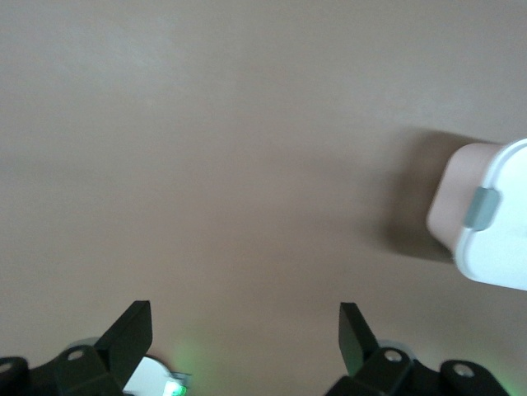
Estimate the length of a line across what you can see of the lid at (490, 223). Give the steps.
True size ≈ 20.1 cm
Edge pixels: (490, 162), (490, 283)
Size in the image = 283 - 162 = 121 px
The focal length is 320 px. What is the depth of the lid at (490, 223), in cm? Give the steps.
Distance from the camera = focal length * true size / size in the image = 320 * 20.1 / 121 = 53.2 cm
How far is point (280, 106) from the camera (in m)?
0.548
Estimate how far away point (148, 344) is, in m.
0.148
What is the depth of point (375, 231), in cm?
62.1
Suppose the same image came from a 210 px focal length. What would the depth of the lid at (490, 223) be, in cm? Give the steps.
Distance from the camera = focal length * true size / size in the image = 210 * 20.1 / 121 = 34.9 cm
